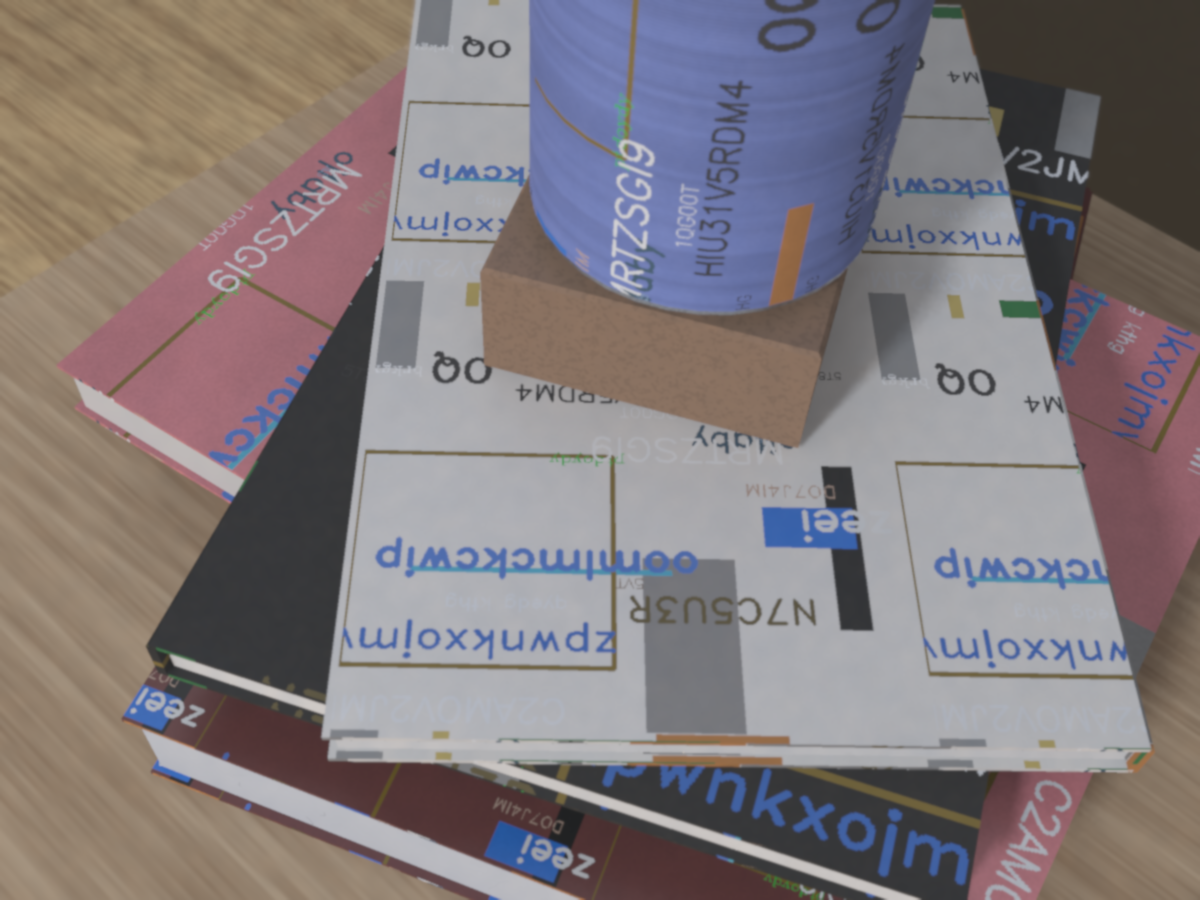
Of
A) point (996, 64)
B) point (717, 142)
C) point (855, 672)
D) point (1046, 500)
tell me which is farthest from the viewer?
point (996, 64)

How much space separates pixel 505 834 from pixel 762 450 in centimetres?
8.7

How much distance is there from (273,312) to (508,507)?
8.9cm

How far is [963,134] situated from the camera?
1.060ft

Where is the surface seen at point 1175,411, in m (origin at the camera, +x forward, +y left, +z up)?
(0.303, -0.127, 0.008)

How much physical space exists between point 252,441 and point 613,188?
0.106m

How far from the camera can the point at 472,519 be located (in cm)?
25.4

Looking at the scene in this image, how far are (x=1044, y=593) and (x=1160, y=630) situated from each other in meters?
0.086

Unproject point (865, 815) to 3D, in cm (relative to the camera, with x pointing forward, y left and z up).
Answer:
(23.3, -4.5, -6.2)

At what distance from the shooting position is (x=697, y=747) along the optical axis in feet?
0.772

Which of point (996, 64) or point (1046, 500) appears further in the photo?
point (996, 64)

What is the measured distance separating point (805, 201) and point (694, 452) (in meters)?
0.060

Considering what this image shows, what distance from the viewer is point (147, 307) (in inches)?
12.17

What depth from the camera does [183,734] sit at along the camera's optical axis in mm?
265

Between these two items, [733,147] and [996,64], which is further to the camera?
[996,64]

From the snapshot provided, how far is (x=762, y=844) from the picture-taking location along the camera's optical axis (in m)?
0.229

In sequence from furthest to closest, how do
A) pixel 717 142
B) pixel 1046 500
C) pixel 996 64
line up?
pixel 996 64, pixel 1046 500, pixel 717 142

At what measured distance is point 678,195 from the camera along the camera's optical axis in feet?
0.725

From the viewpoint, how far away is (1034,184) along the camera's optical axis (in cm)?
32.8

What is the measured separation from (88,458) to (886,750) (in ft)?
0.677

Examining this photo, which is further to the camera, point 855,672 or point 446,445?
point 446,445

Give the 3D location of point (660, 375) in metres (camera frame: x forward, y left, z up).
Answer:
(0.261, -0.011, 0.014)

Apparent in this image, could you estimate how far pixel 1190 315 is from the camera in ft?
1.239
